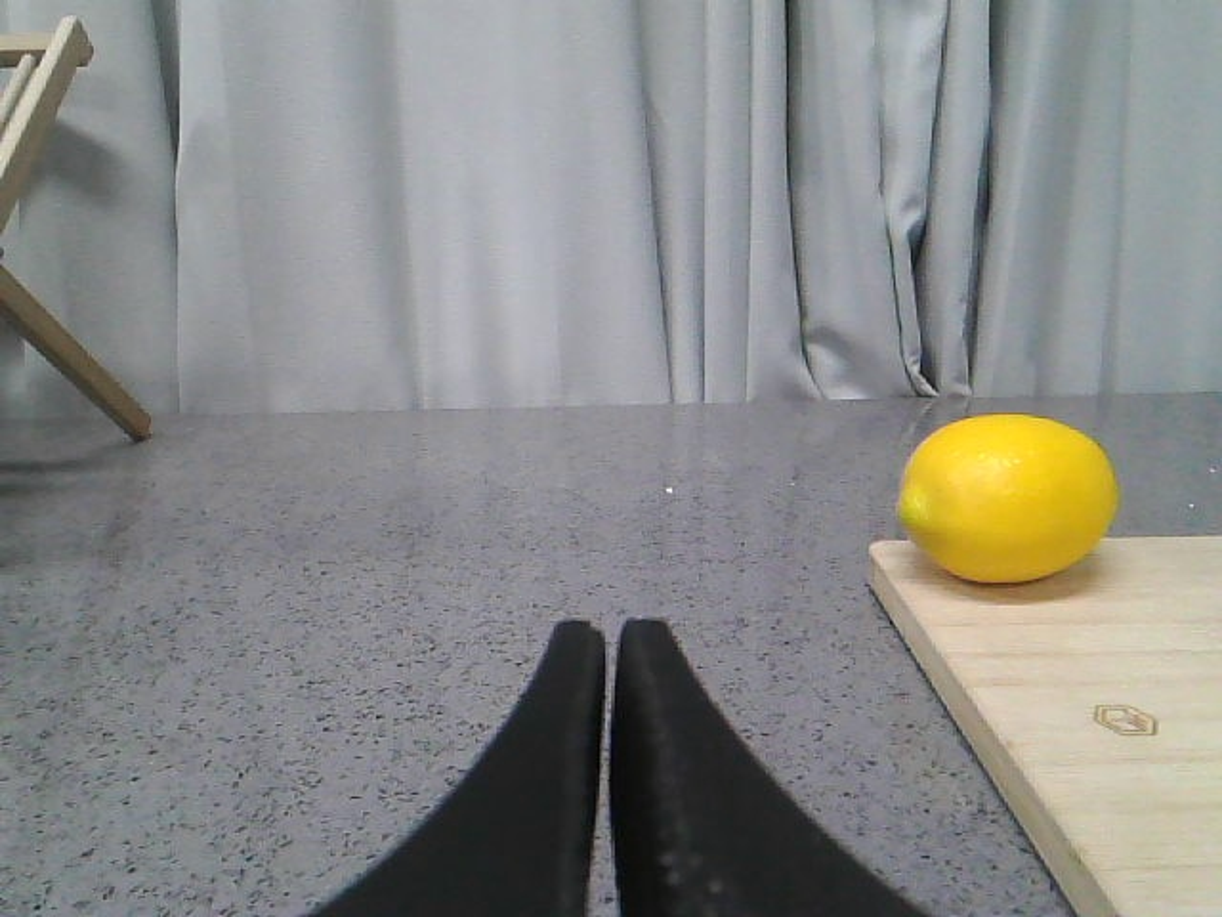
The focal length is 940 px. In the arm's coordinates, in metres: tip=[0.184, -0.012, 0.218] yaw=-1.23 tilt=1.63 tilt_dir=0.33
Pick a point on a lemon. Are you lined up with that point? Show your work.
Lemon: pixel (1007, 495)
Where the gripper would land if it went straight down: below the image
Error right in the image ≈ 0.146 m
Error up in the image ≈ 0.215 m
Image right, in the arm's axes = (cos(yaw), sin(yaw)) = (cos(-1.23), sin(-1.23)) = (0.334, -0.942)
Image up, in the arm's axes = (-sin(yaw), cos(yaw)) = (0.942, 0.334)
Move = error right * image right + error up * image up = 0.146 * (0.334, -0.942) + 0.215 * (0.942, 0.334) = (0.251, -0.066) m
Target = tip + move = (0.184, -0.012) + (0.251, -0.066) = (0.435, -0.078) m
Length of the move = sqrt(0.251^2 + (-0.066)^2) = 0.260 m
Lined up (within 0.02 m)? 0.260 >= 0.02, so no
